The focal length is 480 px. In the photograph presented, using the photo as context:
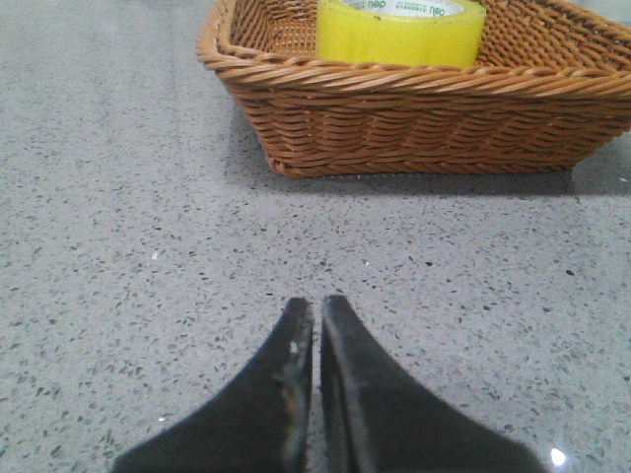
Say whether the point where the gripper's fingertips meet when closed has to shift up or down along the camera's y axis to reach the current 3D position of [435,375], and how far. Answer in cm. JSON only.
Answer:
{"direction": "down", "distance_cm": 1.9}

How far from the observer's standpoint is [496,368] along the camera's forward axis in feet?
0.54

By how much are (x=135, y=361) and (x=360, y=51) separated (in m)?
0.21

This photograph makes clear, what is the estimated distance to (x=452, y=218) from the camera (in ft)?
0.77

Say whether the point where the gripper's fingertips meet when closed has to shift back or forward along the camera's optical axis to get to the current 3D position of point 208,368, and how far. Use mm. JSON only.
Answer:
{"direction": "forward", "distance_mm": 41}

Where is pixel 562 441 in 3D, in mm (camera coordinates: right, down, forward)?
(72, 66, 144)

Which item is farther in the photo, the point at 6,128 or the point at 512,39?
the point at 512,39

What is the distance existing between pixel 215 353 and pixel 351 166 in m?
0.13

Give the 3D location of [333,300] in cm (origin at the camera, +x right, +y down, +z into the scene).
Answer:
(0.4, 1.9, 11.1)

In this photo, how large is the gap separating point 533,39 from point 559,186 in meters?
0.14

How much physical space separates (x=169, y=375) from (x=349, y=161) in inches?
5.46

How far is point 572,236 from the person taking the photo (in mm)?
228

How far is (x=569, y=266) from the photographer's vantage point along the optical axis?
20.9 cm

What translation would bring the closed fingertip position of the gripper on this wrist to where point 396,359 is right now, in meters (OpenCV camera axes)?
(0.028, 0.015, 0.048)

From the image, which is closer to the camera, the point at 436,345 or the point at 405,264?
the point at 436,345

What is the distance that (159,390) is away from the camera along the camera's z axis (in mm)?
150

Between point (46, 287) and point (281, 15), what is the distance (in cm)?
36.3

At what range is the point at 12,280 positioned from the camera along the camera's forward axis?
184 millimetres

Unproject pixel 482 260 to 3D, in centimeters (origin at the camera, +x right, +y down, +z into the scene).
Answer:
(7.1, 1.9, 20.9)

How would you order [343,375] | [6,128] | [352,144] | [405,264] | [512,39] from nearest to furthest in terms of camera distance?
[343,375]
[405,264]
[352,144]
[6,128]
[512,39]

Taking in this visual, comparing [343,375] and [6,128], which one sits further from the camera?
[6,128]

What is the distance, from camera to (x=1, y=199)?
22.6 cm

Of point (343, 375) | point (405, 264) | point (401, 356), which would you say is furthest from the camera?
point (405, 264)

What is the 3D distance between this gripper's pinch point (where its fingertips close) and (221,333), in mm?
62

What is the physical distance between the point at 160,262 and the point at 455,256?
12.4cm

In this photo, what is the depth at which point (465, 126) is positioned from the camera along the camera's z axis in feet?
0.75

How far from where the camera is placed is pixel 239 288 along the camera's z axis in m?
0.19
